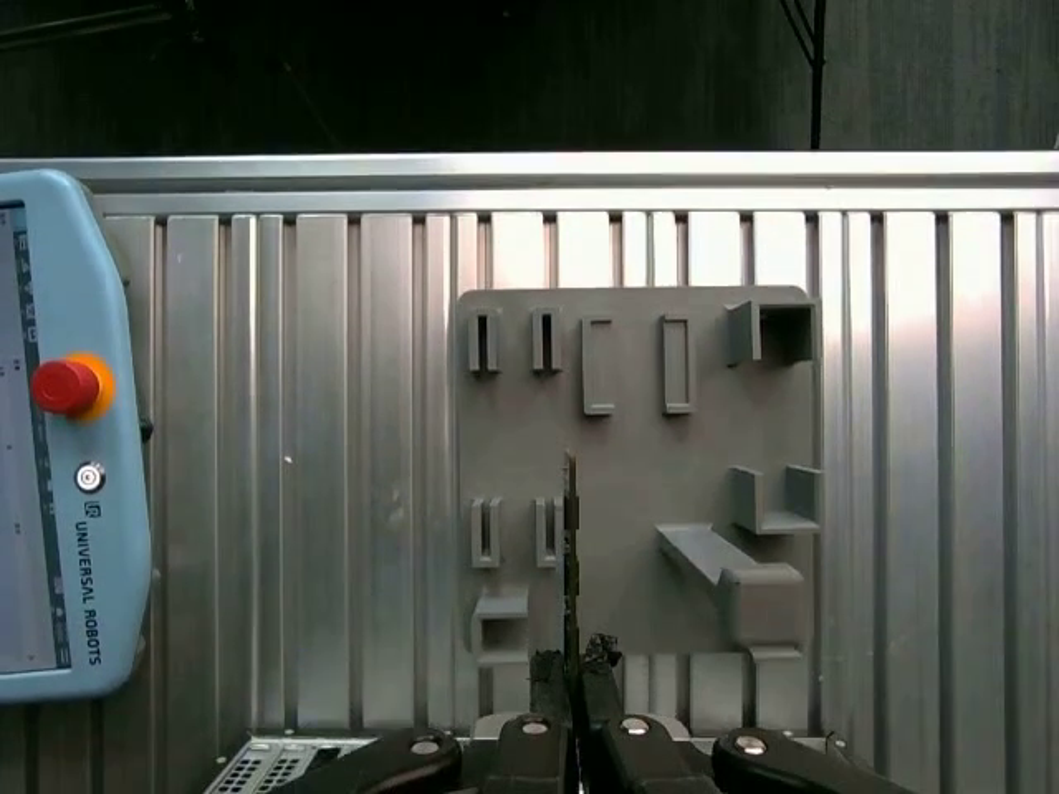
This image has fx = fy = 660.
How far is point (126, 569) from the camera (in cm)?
35.3
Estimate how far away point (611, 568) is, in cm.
38.7
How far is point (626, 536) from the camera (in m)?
0.386
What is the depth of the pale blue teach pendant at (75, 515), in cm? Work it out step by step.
Physical size ~ 28.5 cm
Edge pixels: (75, 179), (75, 697)
Apparent size = 697 - 179 = 518 px
Depth = focal length * physical size / apparent size = 660 * 28.5 / 518 = 36.3 cm
